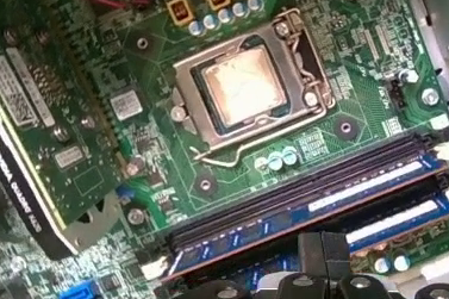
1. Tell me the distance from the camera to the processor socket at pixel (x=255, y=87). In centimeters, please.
Approximately 22 centimetres.
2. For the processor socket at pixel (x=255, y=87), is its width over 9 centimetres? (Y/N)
N.
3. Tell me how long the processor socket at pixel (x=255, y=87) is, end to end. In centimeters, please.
Approximately 7 centimetres.
